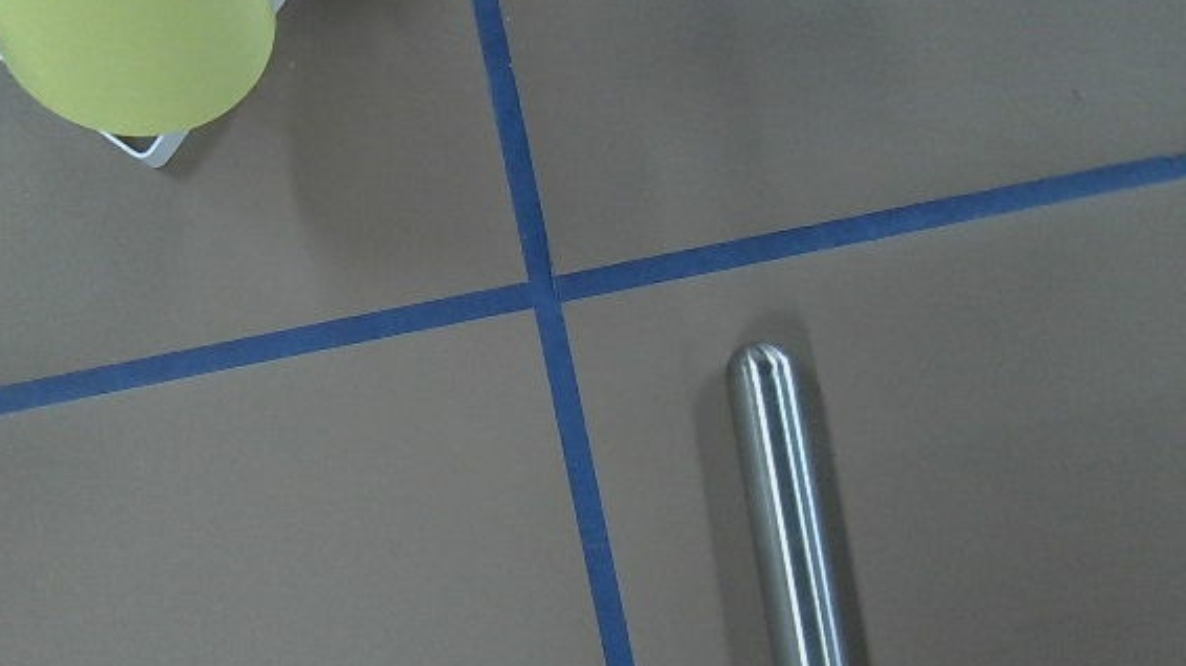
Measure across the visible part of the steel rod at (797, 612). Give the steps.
Actual size ≈ 2.5 cm
Edge pixels: (768, 617), (840, 605)
Size in the image = √((840 - 768)² + (617 - 605)²) = 73 px
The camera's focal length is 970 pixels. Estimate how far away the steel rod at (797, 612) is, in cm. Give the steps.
Depth = focal length · actual size / size in the image = 970 · 2.5 / 73 = 33.2 cm
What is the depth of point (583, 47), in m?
0.356
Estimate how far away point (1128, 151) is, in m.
0.354
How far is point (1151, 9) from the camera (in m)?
0.356
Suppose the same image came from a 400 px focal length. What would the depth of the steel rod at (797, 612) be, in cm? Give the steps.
Depth = focal length · actual size / size in the image = 400 · 2.5 / 73 = 13.7 cm
